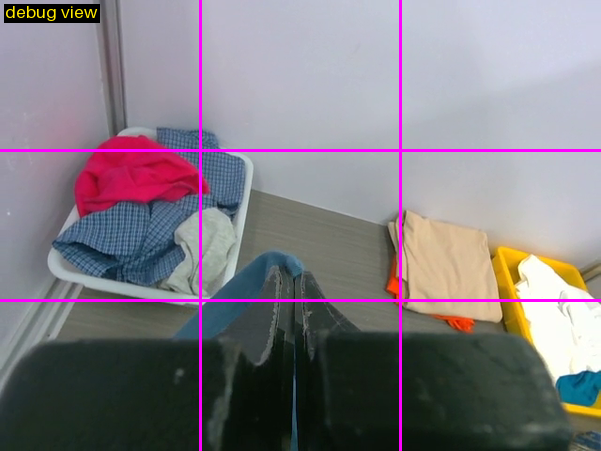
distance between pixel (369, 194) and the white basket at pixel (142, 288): 521 mm
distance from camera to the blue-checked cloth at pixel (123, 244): 544 mm
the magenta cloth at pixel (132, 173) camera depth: 579 mm
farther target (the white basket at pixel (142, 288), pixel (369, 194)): Pixel (369, 194)
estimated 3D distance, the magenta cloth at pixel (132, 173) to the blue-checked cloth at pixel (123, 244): 117 mm
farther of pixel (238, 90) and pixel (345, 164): Pixel (345, 164)
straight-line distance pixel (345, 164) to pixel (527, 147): 353 mm
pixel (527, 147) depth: 706 mm
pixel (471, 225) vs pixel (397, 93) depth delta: 241 mm
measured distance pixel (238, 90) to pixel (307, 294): 634 mm
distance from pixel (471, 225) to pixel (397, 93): 412 mm
